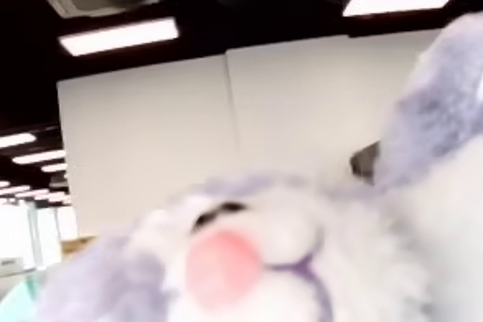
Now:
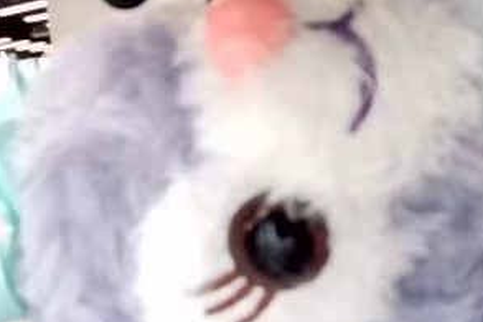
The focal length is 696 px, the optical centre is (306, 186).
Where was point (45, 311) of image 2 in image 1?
out of view
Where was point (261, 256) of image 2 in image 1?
out of view
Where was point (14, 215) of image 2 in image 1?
out of view
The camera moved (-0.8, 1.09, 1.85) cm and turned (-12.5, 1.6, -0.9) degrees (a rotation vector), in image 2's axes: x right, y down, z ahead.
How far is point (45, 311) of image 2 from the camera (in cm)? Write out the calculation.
In image 1: out of view, so can't triangulate
Depth by eye ~ 12.5 cm
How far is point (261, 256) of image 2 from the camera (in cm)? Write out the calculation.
In image 1: out of view, so can't triangulate
Depth by eye ~ 11.4 cm
